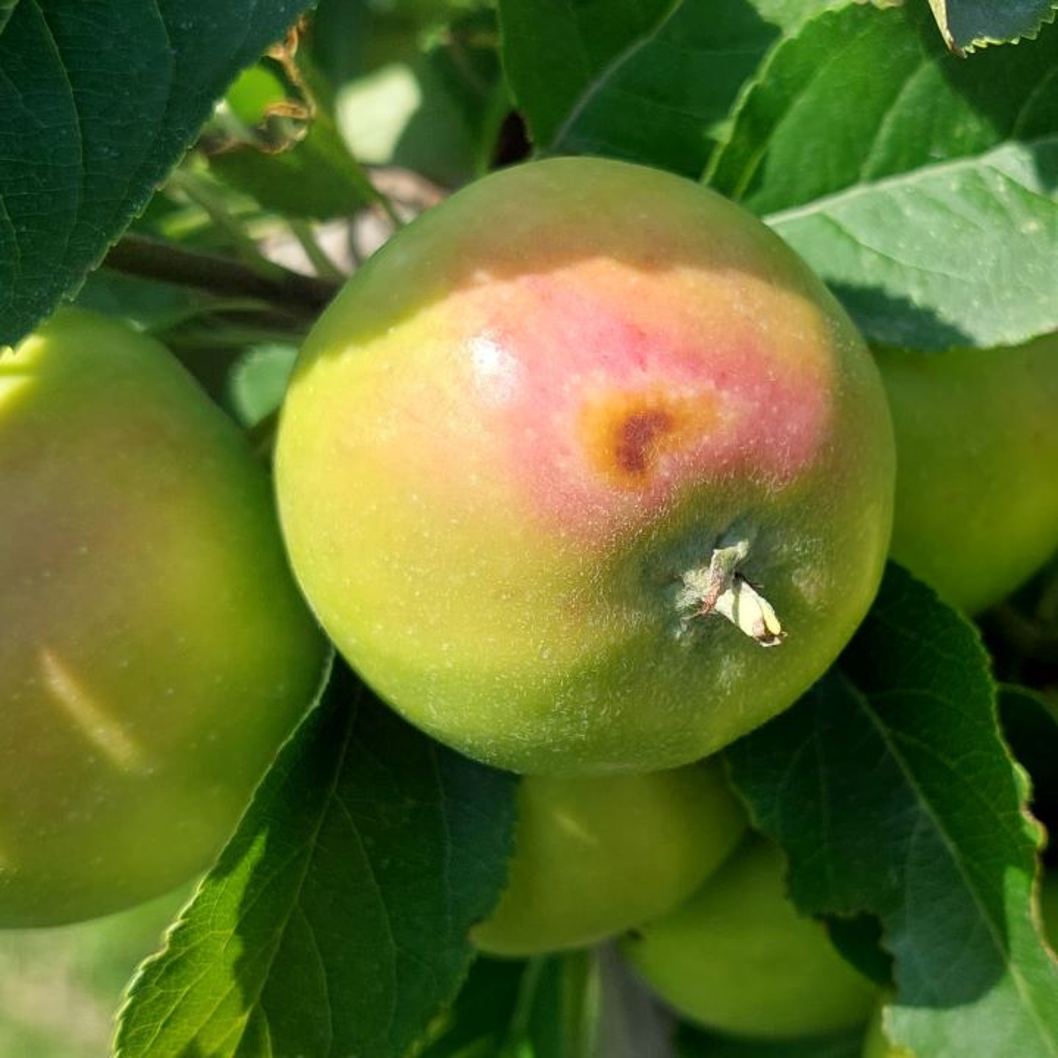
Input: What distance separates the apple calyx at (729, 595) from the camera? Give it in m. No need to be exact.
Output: 0.23 m
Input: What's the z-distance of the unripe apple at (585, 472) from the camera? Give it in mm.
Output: 228 mm
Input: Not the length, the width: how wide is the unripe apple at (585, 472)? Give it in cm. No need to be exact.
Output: 6 cm
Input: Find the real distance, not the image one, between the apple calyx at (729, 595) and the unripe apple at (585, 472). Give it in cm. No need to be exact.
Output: 2 cm
